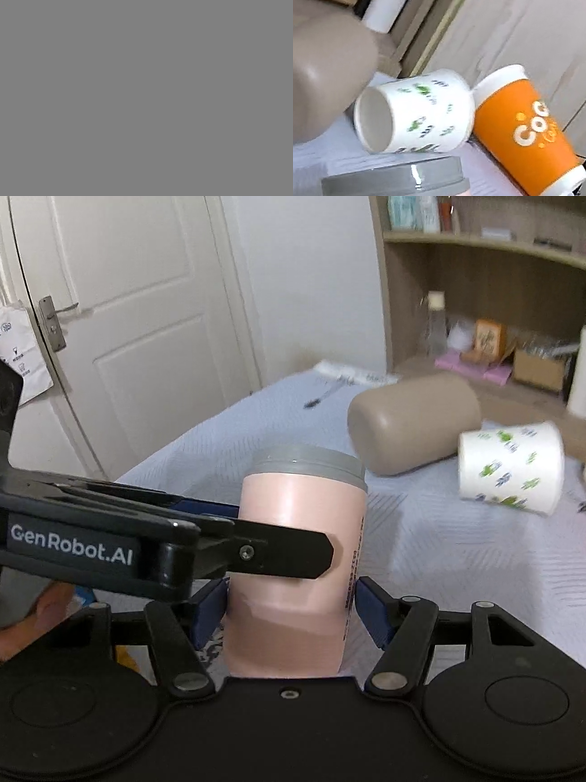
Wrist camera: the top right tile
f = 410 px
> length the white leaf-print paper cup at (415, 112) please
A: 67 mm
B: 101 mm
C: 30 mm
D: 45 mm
B
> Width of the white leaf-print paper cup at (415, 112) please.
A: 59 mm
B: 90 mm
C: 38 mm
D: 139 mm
A
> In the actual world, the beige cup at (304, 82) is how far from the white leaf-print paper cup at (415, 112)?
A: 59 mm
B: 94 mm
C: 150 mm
B
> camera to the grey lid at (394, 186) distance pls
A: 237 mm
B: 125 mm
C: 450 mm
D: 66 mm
B
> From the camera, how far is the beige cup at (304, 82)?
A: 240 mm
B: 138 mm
A
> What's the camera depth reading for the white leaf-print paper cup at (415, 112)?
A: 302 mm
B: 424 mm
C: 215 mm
A
